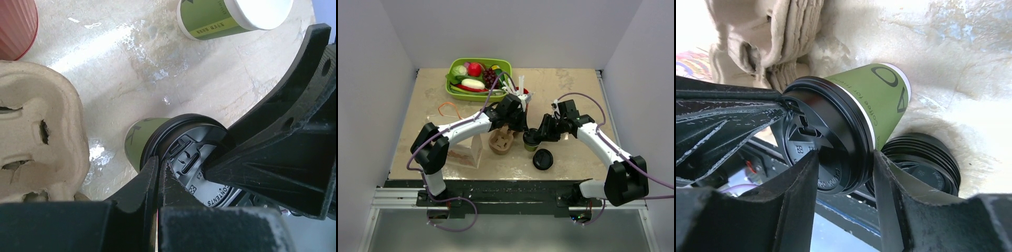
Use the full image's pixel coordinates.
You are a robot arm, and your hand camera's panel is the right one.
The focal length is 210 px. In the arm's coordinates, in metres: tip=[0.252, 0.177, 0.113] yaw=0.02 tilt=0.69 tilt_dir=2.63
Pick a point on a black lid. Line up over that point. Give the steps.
Black lid: at (823, 138)
Going straight down, the gripper lands at: (846, 154)
Offset right in the image ~ -0.008 m
Offset up in the image ~ 0.018 m
Image right, in the arm's axes = (cos(yaw), sin(yaw)) = (cos(0.02), sin(0.02)) = (1.000, 0.020)
Image up, in the arm's axes = (-sin(yaw), cos(yaw)) = (-0.020, 1.000)
Move = offset right * image right + offset up * image up = -0.008 * (1.000, 0.020) + 0.018 * (-0.020, 1.000) = (-0.008, 0.018) m
New position = tip + move = (0.252, 0.177) + (-0.008, 0.018) = (0.244, 0.195) m
Length of the move = sqrt((-0.008)**2 + 0.018**2) = 0.01970 m
Lined up before moving (within 0.02 m)? 0.01970 < 0.02, so yes
